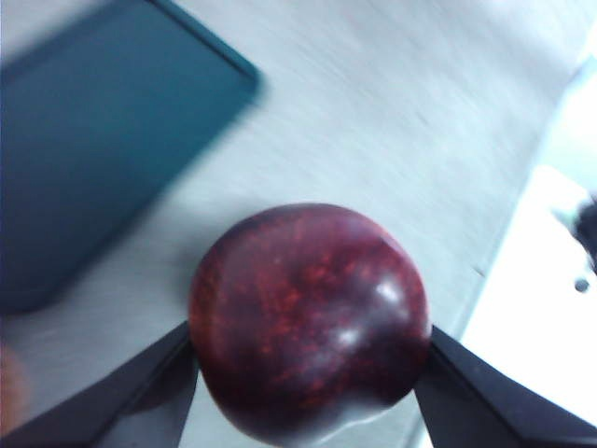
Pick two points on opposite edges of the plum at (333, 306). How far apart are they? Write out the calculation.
Actual size ~ 5.1 cm
Opposite edges: (200, 366), (417, 270)
Size in the image = sqrt((417 - 200)**2 + (366 - 270)**2) = 237 px
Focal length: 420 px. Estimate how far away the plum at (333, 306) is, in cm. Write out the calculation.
Distance from the camera = focal length * actual size / size in the image = 420 * 5.1 / 237 = 9.0 cm
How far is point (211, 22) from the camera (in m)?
0.394
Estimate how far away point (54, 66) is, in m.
0.333
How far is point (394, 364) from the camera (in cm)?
8.8
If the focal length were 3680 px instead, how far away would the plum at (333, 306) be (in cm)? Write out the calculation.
Distance from the camera = focal length * actual size / size in the image = 3680 * 5.1 / 237 = 79.2 cm
